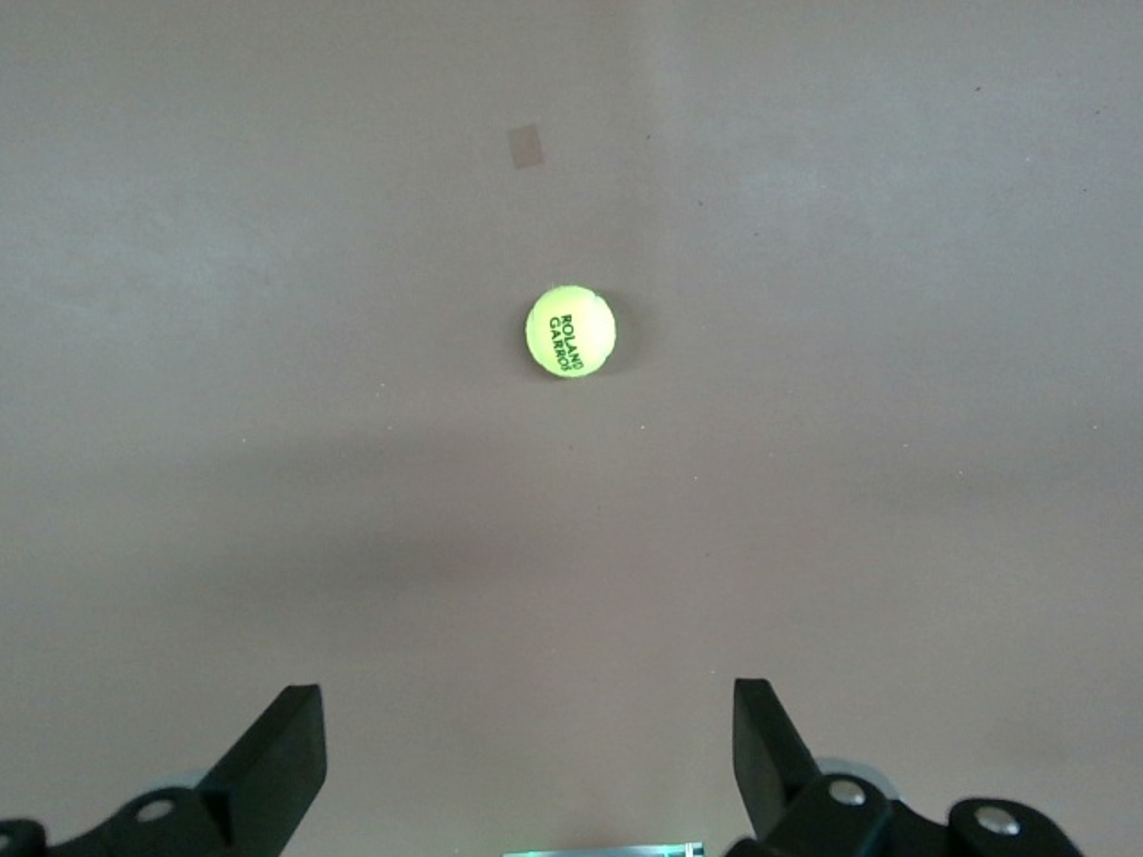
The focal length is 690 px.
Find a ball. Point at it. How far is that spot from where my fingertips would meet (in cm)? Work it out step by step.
Where the fingertips would meet: at (533, 697), depth ≈ 16.4 cm
Ball: at (572, 336), depth ≈ 51.3 cm
Forward = object depth − fingertip depth = 51.3 − 16.4 = 34.9 cm
Right of the fingertips ≈ 0.7 cm
Down from the fingertips ≈ -13.6 cm
Total distance = √(forward² + right² + down²) = √(34.9² + 0.7² + (-13.6)²) = 37.5 cm
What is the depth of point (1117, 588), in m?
0.599
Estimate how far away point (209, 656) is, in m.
0.628
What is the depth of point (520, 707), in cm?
63.5
